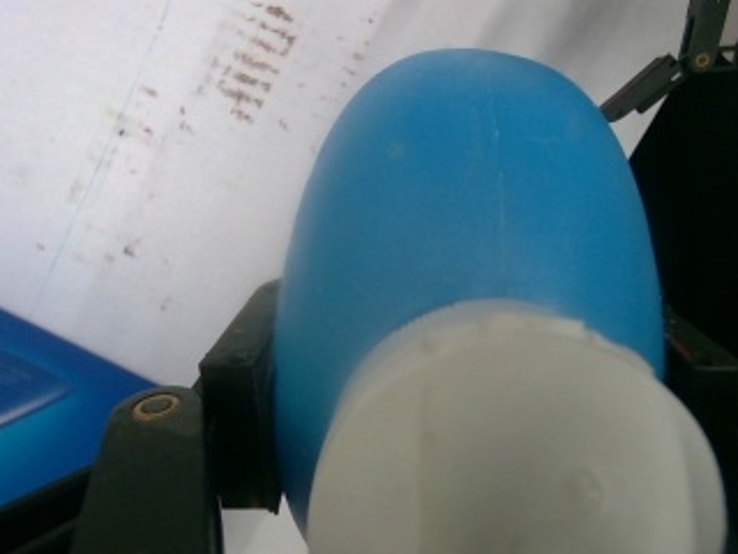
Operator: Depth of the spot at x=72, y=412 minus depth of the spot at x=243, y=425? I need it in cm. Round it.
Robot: 23 cm
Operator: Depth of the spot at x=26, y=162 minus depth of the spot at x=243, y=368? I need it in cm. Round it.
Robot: 25 cm
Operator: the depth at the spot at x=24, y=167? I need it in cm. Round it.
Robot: 33 cm
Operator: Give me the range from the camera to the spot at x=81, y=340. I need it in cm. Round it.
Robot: 34 cm
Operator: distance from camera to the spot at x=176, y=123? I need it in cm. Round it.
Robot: 32 cm
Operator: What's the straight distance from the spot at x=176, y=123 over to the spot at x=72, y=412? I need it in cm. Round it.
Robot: 19 cm
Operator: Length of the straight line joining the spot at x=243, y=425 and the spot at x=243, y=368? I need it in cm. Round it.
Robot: 1 cm
